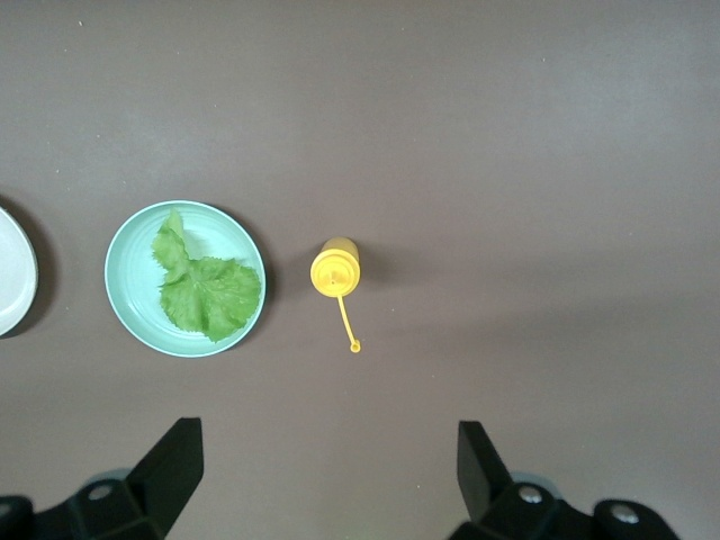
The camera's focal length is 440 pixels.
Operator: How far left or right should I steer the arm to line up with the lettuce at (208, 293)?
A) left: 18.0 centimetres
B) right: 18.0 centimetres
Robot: A
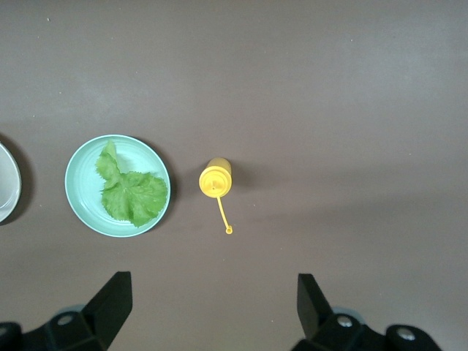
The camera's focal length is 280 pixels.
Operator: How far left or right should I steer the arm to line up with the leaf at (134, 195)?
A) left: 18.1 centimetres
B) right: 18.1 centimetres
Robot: A
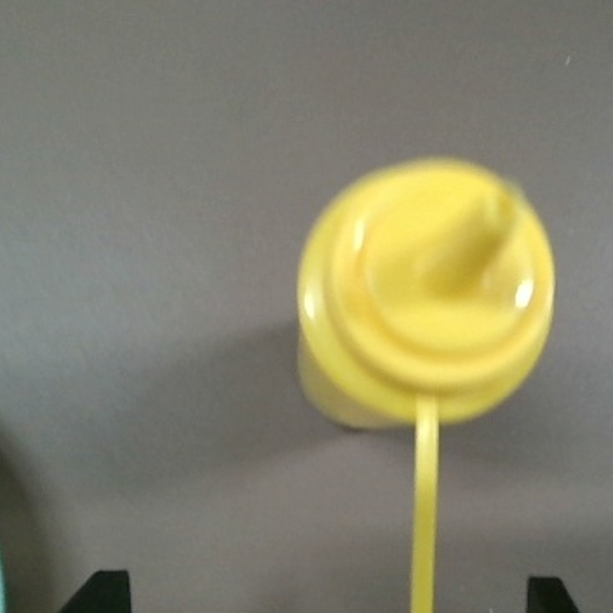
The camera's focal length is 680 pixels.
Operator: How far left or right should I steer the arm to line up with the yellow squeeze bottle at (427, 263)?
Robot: right: 1.9 centimetres
